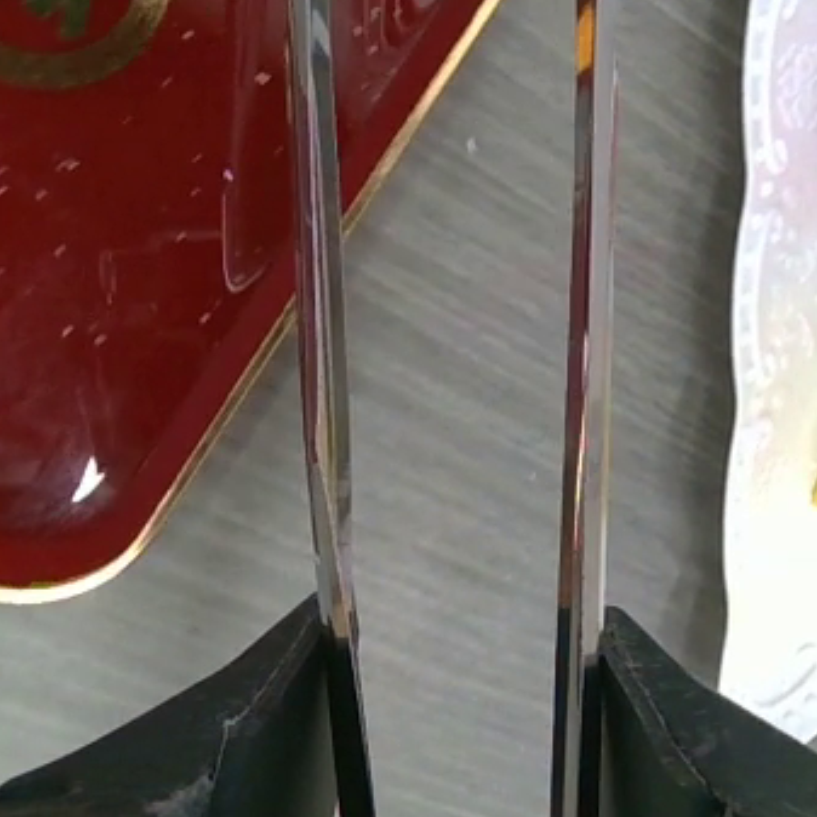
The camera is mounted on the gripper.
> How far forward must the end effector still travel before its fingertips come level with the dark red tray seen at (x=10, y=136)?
Roughly 10.2 centimeters.
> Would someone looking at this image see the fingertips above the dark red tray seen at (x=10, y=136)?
No.
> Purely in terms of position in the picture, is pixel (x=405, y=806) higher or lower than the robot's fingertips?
Lower.
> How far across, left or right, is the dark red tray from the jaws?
Left by 9.5 centimeters.
